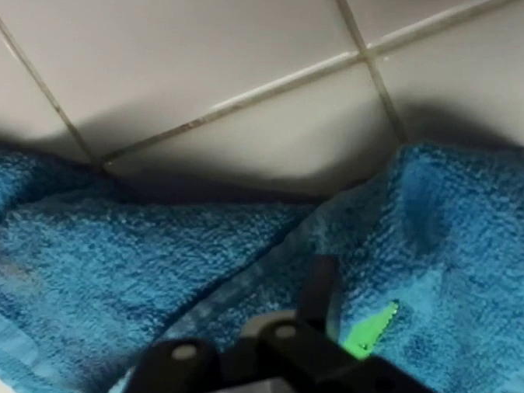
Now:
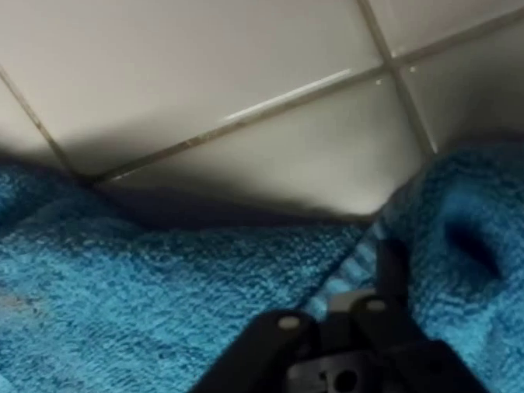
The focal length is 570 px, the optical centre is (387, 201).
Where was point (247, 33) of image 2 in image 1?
[242, 28]
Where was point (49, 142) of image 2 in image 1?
[66, 124]
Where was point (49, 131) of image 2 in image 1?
[66, 114]
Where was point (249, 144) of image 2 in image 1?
[244, 126]
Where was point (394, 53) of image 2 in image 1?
[369, 45]
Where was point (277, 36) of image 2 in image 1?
[269, 31]
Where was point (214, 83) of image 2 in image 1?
[214, 71]
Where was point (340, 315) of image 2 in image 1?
on the gripper
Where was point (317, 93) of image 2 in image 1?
[303, 80]
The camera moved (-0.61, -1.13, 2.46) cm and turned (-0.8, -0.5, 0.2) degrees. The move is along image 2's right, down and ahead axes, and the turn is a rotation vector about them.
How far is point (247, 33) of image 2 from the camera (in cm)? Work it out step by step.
Same point in image 1: (242, 28)
Lens distortion: small
Corrected for the turn = (242, 28) rotated by (0.8, 0.5, -0.2) degrees = (246, 20)
Parallax in y = 20 - 33 = -13 px
Pixels from centre = 20 - 201 = -181 px
Depth = (focal length · move down - pixels from centre · move ahead) / parallax = (570 · (-1.13) - (-181) · 2.46) / (-13) = (-644.1 - (-445.26)) / (-13) = -198.84 / (-13) = 15.3 cm
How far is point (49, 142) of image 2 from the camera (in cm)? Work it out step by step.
Same point in image 1: (66, 124)
Lens distortion: small
Corrected for the turn = (66, 124) rotated by (0.8, 0.5, -0.2) degrees = (72, 117)
Parallax in y = 117 - 142 = -25 px
Pixels from centre = 117 - 201 = -84 px
Depth = (focal length · move down - pixels from centre · move ahead) / parallax = (570 · (-1.13) - (-84) · 2.46) / (-25) = (-644.1 - (-206.64)) / (-25) = -437.46 / (-25) = 17.5 cm
